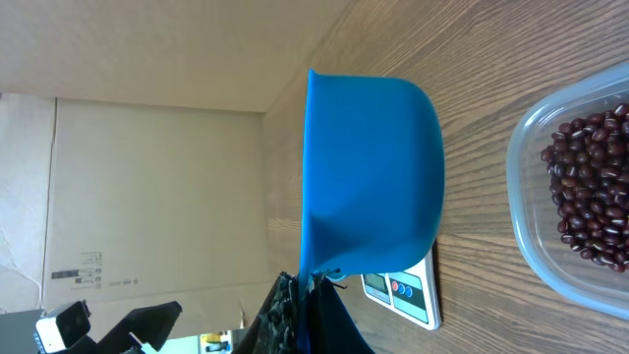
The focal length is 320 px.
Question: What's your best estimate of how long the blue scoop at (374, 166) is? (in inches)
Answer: It's about 2.7 inches long.

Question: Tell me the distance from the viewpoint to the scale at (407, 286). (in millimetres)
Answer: Looks like 378 millimetres.

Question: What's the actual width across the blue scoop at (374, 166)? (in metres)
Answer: It measures about 0.047 metres.

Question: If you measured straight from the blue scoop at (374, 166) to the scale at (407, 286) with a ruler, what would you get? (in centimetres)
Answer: 32.4 centimetres

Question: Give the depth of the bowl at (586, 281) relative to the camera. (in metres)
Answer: Estimated at 0.174 metres.

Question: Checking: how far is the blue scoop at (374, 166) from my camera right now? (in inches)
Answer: Depth: 3.9 inches.

